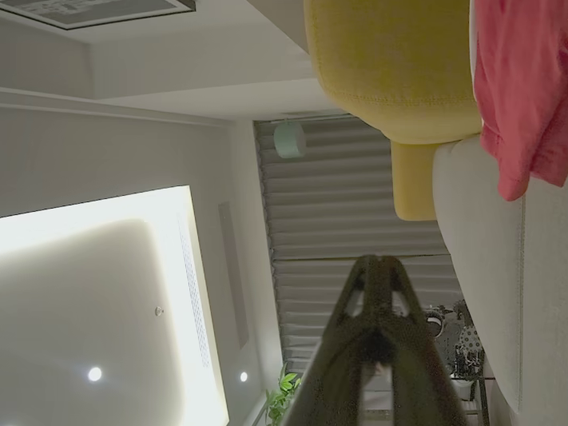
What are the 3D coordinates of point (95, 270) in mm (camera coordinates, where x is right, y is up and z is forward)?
(-1047, -334, 2514)

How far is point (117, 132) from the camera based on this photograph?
2773 mm

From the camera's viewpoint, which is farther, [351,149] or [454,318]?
[351,149]

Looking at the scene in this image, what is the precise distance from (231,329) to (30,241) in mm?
2128

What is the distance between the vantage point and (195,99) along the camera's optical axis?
251.0cm

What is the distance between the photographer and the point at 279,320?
431.1cm

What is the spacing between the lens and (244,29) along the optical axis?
2.007m

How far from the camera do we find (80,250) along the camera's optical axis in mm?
2439

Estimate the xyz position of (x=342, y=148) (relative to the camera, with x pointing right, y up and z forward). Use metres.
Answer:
(0.568, 0.628, 3.831)

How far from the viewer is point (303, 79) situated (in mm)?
1968

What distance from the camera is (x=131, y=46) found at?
2.234 metres

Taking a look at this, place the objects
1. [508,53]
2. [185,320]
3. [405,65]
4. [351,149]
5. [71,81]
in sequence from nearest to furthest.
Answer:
1. [508,53]
2. [405,65]
3. [71,81]
4. [185,320]
5. [351,149]

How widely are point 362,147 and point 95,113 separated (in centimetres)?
215.2

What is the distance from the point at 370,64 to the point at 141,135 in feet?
8.707

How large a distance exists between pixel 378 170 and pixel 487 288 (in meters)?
3.107

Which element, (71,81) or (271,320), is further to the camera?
(271,320)

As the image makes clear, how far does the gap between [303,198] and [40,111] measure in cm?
226.2

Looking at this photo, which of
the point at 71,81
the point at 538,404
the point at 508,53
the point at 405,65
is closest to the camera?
the point at 508,53

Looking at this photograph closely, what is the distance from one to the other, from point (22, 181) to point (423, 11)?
2178 millimetres

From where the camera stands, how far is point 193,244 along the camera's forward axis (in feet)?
11.082

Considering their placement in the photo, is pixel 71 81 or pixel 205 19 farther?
pixel 71 81

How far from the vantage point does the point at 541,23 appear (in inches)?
7.38

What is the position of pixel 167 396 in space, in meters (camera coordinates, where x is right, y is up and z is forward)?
(-0.809, -1.299, 2.963)
